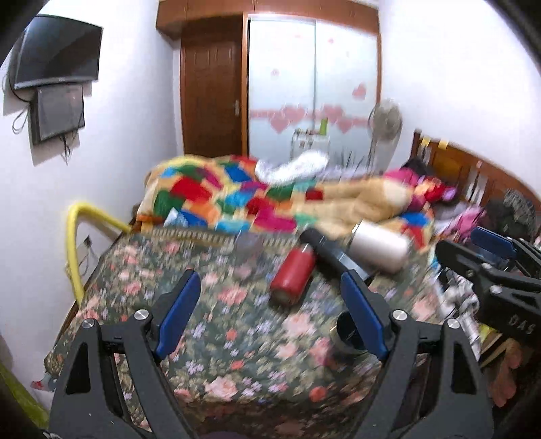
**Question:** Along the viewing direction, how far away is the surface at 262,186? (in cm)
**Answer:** The estimated depth of the surface at 262,186 from the camera is 97.6 cm.

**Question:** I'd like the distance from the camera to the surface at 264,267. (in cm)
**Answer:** In this image, the depth of the surface at 264,267 is roughly 45.0 cm.

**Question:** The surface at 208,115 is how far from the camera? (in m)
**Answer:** The surface at 208,115 is at a depth of 2.460 m.

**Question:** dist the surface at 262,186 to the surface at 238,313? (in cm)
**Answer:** The Euclidean distance from the surface at 262,186 to the surface at 238,313 measures 70.5 cm.

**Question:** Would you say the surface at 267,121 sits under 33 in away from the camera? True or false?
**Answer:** false

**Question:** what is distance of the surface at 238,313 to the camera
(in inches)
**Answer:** From where the picture was taken, the surface at 238,313 is about 13.8 in away.

